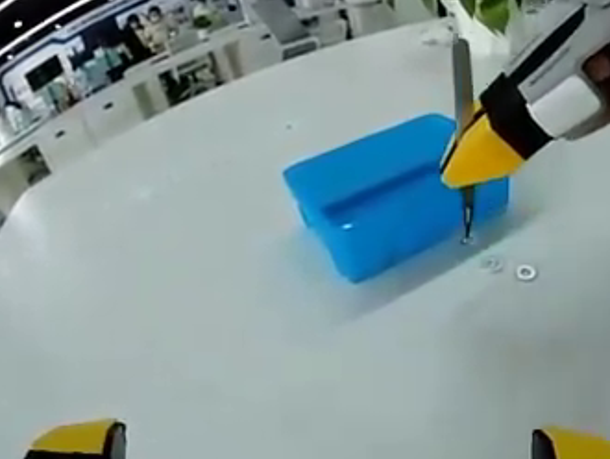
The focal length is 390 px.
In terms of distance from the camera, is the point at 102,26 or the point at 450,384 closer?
the point at 450,384

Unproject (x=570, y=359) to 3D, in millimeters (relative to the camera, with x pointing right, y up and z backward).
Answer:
(156, -77, -184)

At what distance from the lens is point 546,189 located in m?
0.31

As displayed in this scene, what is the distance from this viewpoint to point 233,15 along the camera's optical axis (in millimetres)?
3956

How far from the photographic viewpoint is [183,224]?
1.461 ft

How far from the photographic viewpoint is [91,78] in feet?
12.53

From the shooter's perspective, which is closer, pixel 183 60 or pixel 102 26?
pixel 183 60

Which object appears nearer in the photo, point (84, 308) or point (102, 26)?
point (84, 308)

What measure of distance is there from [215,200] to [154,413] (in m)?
0.28

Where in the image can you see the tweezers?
[459, 87]

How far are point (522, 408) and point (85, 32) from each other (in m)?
4.99

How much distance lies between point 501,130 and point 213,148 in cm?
53.0

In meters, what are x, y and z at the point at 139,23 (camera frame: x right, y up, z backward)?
(-1.946, 2.377, -3.785)

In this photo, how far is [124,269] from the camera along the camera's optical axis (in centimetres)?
40.8

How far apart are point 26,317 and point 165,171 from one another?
1.055ft

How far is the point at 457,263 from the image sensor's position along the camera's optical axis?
27.6 cm

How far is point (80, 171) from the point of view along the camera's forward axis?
837 mm

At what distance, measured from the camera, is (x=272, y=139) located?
57.9 cm
